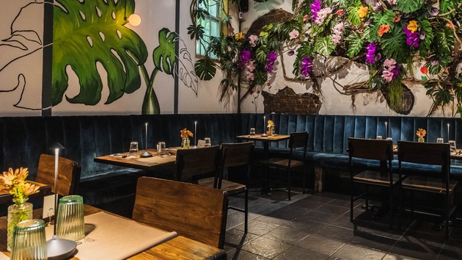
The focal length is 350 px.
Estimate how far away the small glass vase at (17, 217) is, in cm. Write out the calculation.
Endpoints: (14, 200), (12, 247)
Real size ≈ 13.4 cm
Apparent size = √((14 - 12)² + (247 - 200)²) = 47 px
Distance = focal length × real size / apparent size = 350 × 13.4 / 47 = 99.8 cm
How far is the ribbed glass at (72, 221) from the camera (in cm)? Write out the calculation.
Endpoints: (69, 195), (71, 240)
Real size ≈ 13.3 cm
Apparent size = √((71 - 69)² + (240 - 195)²) = 45 px
Distance = focal length × real size / apparent size = 350 × 13.3 / 45 = 103.4 cm
